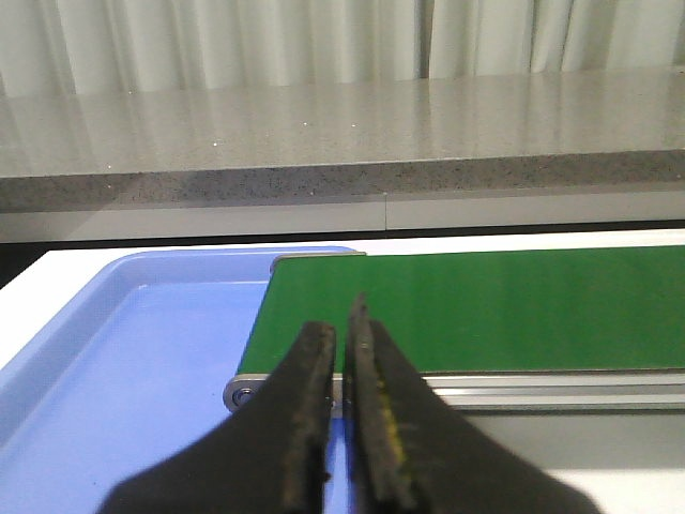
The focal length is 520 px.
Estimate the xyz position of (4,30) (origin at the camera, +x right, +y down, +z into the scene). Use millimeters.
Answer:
(-696, -417, 1085)

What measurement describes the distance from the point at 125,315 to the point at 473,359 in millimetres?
337

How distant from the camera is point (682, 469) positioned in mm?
310

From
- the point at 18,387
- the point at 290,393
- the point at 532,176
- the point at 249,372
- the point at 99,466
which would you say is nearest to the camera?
the point at 290,393

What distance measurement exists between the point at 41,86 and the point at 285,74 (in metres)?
0.536

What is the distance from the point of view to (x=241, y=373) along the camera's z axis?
308 mm

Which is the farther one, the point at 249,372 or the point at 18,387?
the point at 18,387

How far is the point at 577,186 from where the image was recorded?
23.07 inches

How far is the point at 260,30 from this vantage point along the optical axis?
108.5 cm

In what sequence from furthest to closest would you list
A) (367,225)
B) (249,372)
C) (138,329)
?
(367,225), (138,329), (249,372)

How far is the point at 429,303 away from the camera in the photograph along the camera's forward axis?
0.365 metres

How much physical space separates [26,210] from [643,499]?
66.4 centimetres

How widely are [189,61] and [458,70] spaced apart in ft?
1.883

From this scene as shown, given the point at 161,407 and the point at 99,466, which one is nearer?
the point at 99,466

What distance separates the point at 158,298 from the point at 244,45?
0.747 meters

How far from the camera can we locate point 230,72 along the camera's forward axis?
112.9 cm

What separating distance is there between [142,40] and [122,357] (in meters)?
0.857

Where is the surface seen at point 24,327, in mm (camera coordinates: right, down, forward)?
(-294, 86, 487)

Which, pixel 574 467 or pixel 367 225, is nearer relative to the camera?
pixel 574 467

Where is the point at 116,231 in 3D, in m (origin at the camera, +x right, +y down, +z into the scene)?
(-0.278, -0.002, 0.646)

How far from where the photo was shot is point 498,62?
42.98 inches

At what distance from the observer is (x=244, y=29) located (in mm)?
1096

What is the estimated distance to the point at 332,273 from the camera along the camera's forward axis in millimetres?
413
